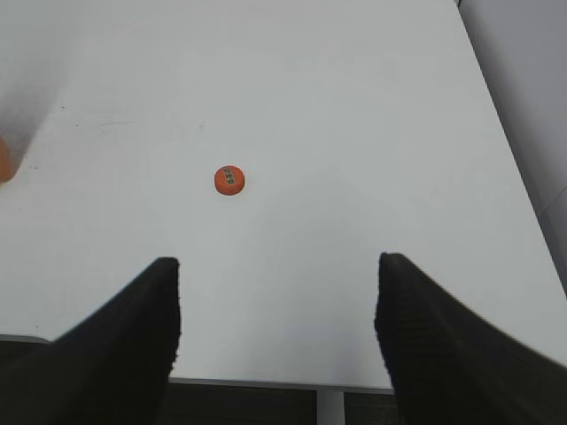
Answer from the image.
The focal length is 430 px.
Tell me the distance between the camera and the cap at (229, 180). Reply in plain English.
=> Estimated at 41.9 centimetres.
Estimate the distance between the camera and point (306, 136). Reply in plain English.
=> That's 47.7 centimetres.
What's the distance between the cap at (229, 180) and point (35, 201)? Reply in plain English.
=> Around 18.2 centimetres, point to point.
